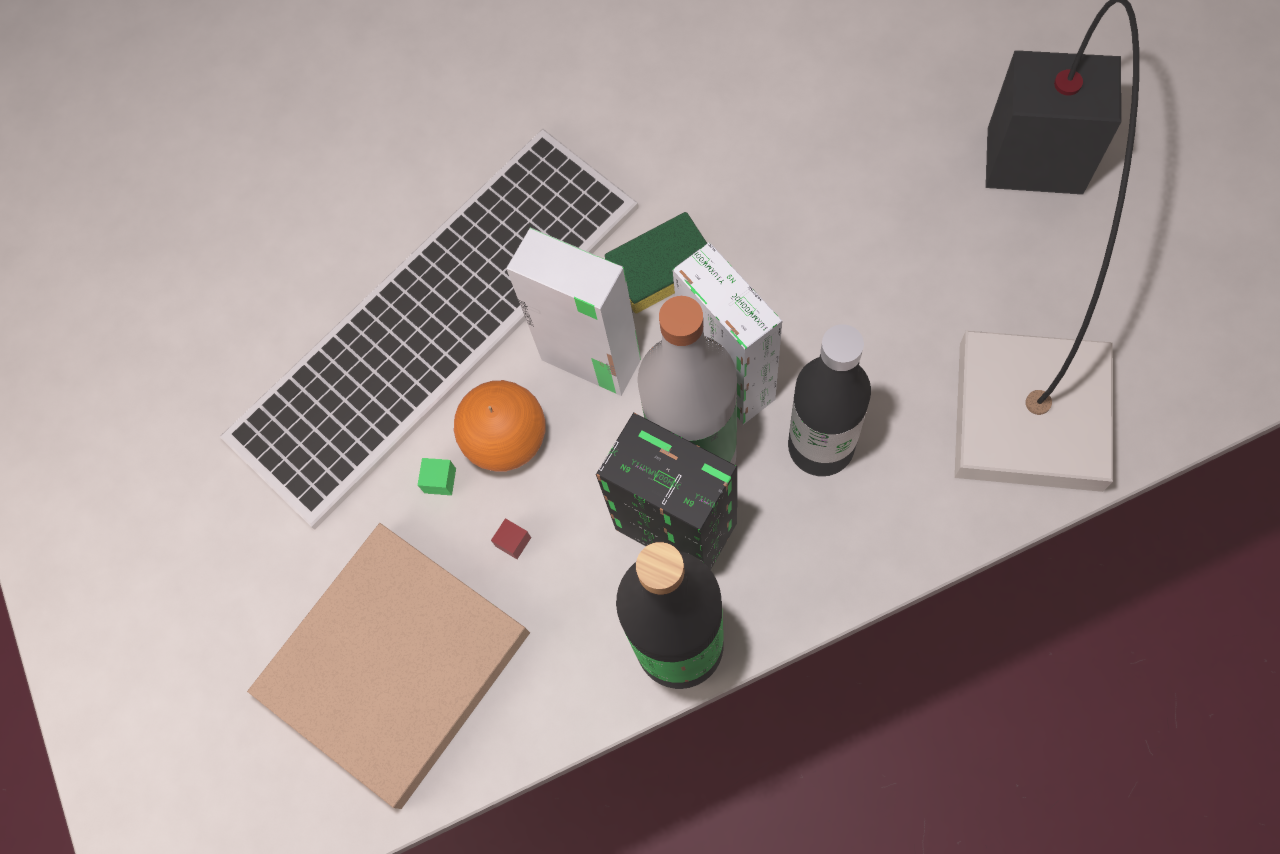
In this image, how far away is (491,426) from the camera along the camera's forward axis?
1.051 metres

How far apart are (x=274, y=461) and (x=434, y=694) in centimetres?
26.8

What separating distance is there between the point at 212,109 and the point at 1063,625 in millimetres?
1232

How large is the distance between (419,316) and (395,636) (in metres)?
0.305

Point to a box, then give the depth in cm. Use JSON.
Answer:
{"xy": [389, 665], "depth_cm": 103.5}

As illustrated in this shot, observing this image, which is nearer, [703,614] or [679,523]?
[703,614]

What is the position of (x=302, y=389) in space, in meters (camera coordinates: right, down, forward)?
(-0.316, -0.035, 1.142)

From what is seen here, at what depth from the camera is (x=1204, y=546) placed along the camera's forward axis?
1.659 meters

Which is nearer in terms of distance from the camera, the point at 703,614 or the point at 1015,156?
the point at 703,614

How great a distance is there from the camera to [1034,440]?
3.454 feet

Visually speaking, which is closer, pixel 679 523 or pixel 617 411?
pixel 679 523

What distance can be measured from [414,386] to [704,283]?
0.316 meters

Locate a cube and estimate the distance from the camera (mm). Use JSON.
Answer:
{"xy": [511, 538], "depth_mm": 1069}

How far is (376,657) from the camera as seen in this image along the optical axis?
1038 millimetres

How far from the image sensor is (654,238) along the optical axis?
115.1 centimetres

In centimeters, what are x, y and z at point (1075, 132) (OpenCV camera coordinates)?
(38.2, -25.8, 107.1)

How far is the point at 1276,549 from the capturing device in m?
1.651

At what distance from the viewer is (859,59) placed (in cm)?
123.4

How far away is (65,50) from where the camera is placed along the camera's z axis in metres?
1.310
